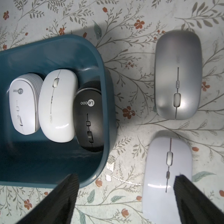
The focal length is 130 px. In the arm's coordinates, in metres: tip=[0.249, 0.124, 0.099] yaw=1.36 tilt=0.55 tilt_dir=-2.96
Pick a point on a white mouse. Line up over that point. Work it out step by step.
White mouse: at (169, 174)
Where the gripper would land: (142, 149)
Offset right in the picture ≈ 0.035 m
Offset up in the picture ≈ -0.021 m
Picture right, in the arm's axes = (cos(yaw), sin(yaw)) = (cos(1.36), sin(1.36)) = (0.209, 0.978)
Picture up, in the arm's axes = (-sin(yaw), cos(yaw)) = (-0.978, 0.209)
Move = offset right * picture right + offset up * picture up = 0.035 * (0.209, 0.978) + (-0.021) * (-0.978, 0.209) = (0.028, 0.030) m
New position = tip + move = (0.249, 0.124) + (0.028, 0.030) = (0.277, 0.154) m
Length of the move = sqrt(0.028^2 + 0.030^2) = 0.041 m
Lined up already (within 0.02 m)? 0.041 >= 0.02, so no
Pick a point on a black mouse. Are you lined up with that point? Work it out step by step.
Black mouse: at (89, 120)
Where the gripper would land: (142, 149)
Offset right in the picture ≈ -0.070 m
Offset up in the picture ≈ 0.039 m
Picture right, in the arm's axes = (cos(yaw), sin(yaw)) = (cos(1.36), sin(1.36)) = (0.209, 0.978)
Picture up, in the arm's axes = (-sin(yaw), cos(yaw)) = (-0.978, 0.209)
Move = offset right * picture right + offset up * picture up = -0.070 * (0.209, 0.978) + 0.039 * (-0.978, 0.209) = (-0.053, -0.060) m
New position = tip + move = (0.249, 0.124) + (-0.053, -0.060) = (0.196, 0.064) m
Length of the move = sqrt((-0.053)^2 + (-0.060)^2) = 0.080 m
Lined up (within 0.02 m)? 0.080 >= 0.02, so no
